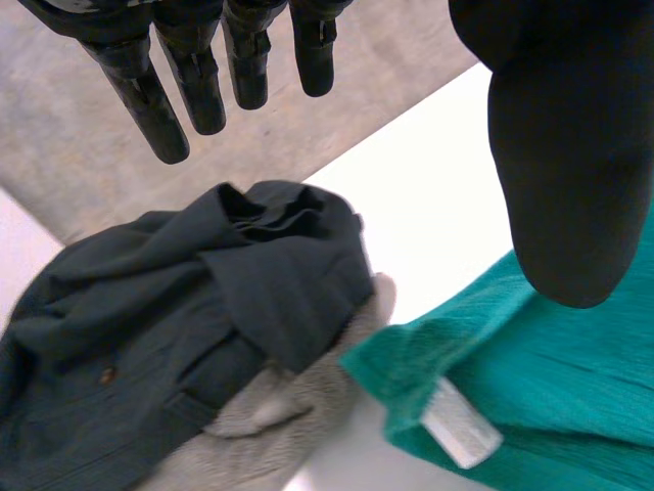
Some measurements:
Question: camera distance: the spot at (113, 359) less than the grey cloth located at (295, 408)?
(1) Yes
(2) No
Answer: 2

